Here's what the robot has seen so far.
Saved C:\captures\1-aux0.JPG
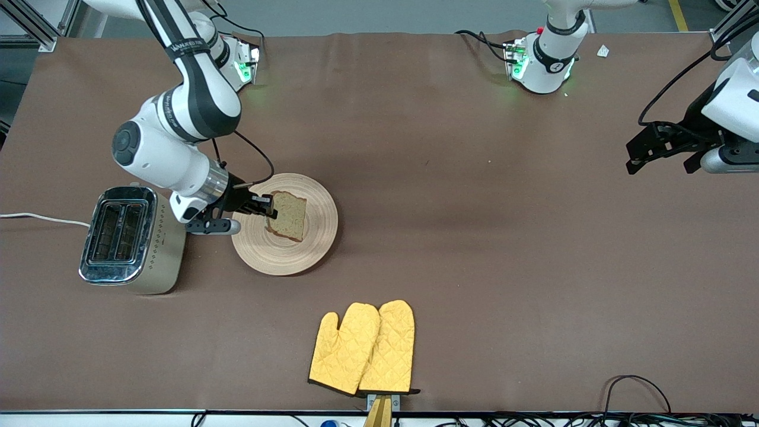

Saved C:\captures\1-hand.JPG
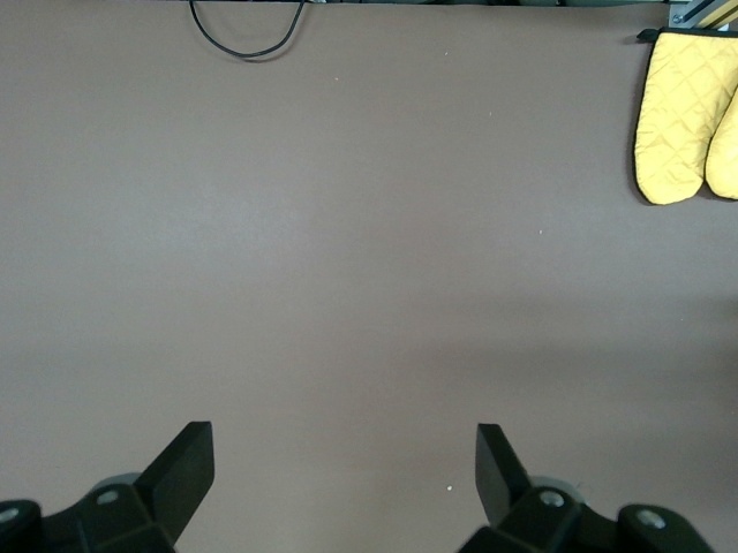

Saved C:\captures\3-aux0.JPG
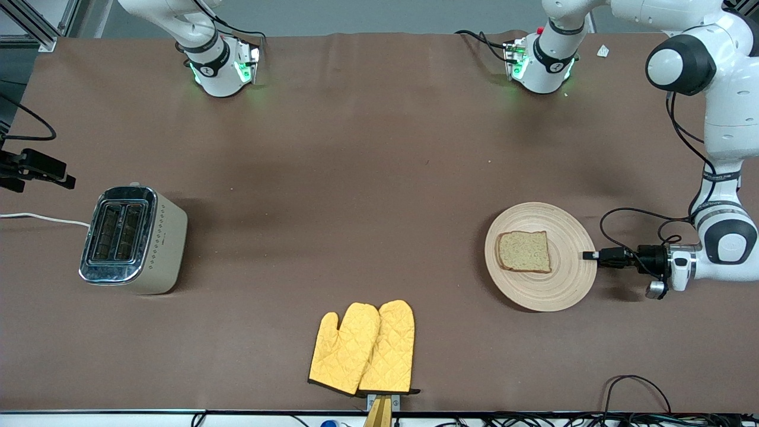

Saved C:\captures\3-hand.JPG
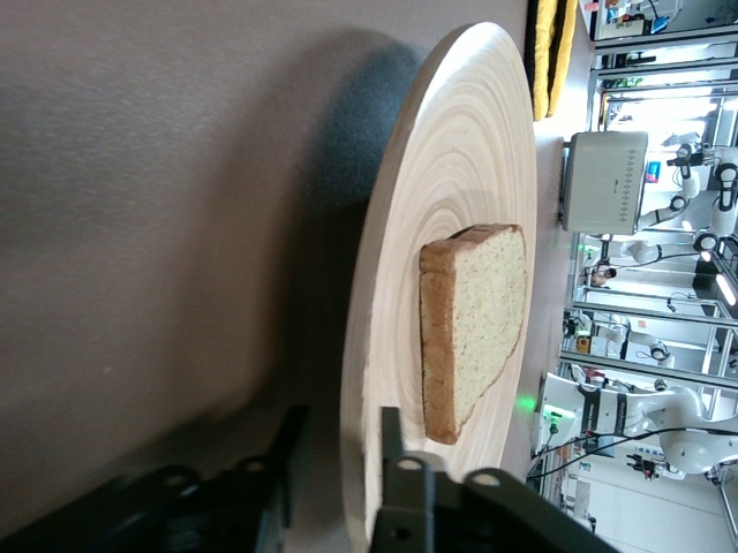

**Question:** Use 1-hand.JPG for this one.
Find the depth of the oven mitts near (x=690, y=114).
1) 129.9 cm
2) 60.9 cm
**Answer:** 2) 60.9 cm

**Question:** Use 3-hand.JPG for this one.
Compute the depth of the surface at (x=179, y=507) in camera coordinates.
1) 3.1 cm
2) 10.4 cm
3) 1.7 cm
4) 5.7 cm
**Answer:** 2) 10.4 cm

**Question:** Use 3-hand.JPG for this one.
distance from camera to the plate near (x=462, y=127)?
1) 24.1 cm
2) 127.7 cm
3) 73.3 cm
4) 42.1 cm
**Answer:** 1) 24.1 cm

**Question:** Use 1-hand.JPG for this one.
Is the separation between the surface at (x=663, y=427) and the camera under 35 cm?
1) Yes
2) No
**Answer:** 2) No

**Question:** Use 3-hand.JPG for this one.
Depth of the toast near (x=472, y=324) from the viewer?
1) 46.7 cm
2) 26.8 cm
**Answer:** 2) 26.8 cm

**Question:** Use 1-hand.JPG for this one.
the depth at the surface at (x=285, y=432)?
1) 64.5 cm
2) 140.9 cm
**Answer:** 1) 64.5 cm

